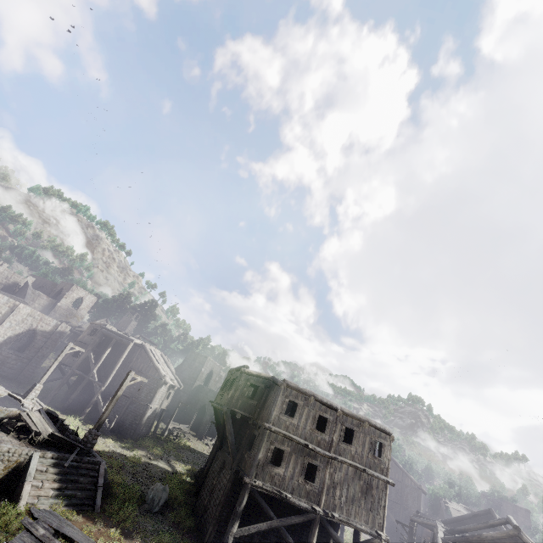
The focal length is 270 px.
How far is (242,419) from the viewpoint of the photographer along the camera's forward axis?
801 inches

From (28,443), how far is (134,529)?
6898 millimetres

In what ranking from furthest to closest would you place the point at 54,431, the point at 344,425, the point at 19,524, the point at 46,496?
1. the point at 344,425
2. the point at 54,431
3. the point at 46,496
4. the point at 19,524

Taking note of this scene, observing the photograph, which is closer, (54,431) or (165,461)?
(54,431)

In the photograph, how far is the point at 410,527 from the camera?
83.4 feet

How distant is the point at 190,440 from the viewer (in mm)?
37688

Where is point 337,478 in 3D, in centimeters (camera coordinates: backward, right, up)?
(-1681, 407, -1279)

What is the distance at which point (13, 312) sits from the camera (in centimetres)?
3147

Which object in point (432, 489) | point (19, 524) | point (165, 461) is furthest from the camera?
point (432, 489)

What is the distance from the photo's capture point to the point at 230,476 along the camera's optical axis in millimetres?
16781

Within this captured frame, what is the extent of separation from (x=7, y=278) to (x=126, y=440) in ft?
154

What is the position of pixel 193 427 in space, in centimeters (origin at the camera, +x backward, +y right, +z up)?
(-4516, -1305, -2589)

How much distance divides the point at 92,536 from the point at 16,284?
60.6 metres

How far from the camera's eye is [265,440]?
1620 cm

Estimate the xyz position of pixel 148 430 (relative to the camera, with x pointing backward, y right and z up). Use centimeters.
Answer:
(-3184, -1448, -1866)

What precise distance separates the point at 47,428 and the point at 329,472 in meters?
16.5

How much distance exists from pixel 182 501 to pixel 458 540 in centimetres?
2063

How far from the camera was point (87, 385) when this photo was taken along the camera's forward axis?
107ft

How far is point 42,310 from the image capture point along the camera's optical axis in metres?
54.2

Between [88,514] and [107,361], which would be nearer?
[88,514]

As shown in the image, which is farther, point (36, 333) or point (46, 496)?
point (36, 333)

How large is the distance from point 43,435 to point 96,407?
19694 millimetres

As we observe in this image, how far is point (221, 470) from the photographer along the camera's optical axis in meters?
18.7
